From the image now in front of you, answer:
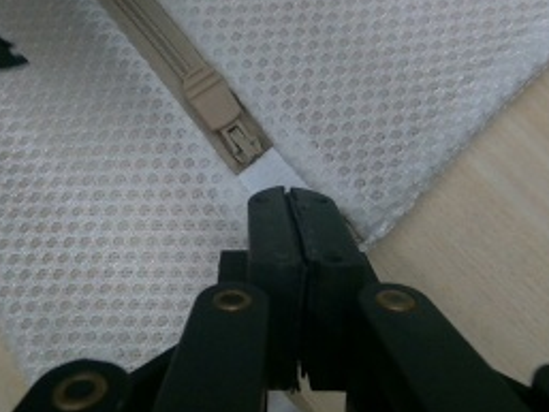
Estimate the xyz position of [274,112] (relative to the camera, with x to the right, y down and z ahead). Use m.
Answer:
(0.000, -0.025, 0.124)

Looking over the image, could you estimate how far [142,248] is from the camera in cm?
11.6

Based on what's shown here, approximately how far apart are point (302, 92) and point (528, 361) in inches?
3.42

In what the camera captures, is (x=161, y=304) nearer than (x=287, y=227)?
No

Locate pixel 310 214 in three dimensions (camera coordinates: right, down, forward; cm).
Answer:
(0.6, 0.1, 8.2)

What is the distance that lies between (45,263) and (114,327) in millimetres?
25

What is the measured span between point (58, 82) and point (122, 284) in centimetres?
6.0

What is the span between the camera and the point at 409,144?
123mm

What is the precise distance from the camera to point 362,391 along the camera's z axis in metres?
0.066

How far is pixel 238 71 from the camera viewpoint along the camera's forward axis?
12.6 cm

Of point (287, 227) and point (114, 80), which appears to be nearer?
point (287, 227)

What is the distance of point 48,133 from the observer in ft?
0.403

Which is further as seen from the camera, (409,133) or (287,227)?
(409,133)

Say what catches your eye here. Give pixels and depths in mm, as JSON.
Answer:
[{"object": "slider", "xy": [223, 112], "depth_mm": 124}]

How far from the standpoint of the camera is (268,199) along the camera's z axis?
89 mm

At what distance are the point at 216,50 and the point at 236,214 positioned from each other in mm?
49

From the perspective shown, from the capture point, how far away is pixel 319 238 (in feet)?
0.246

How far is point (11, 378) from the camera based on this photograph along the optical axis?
0.373 feet
